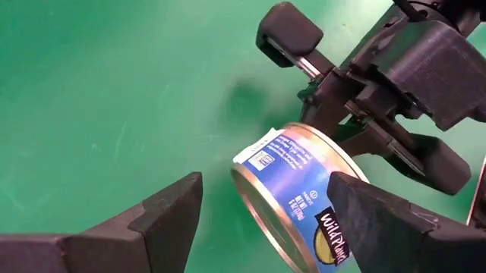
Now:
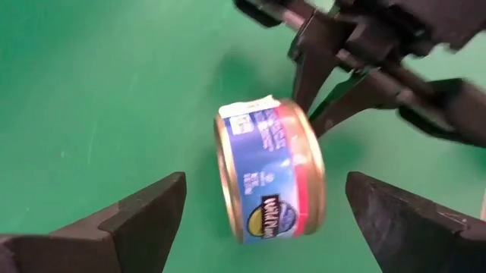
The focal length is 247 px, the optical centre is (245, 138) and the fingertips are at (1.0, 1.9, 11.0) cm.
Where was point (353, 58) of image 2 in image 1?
[357, 109]
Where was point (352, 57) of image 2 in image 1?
[357, 108]
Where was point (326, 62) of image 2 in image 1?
[337, 111]
